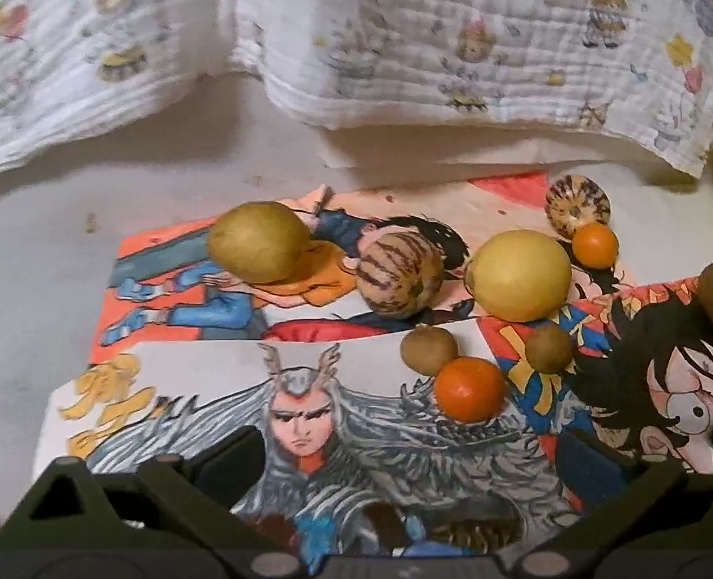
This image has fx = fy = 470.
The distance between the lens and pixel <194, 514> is 7.2 cm.
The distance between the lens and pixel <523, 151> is 36.3 cm.
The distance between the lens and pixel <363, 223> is 36.0 cm.
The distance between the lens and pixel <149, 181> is 33.8 cm.
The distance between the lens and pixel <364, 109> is 26.6 cm.
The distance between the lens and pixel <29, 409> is 45.0 cm.
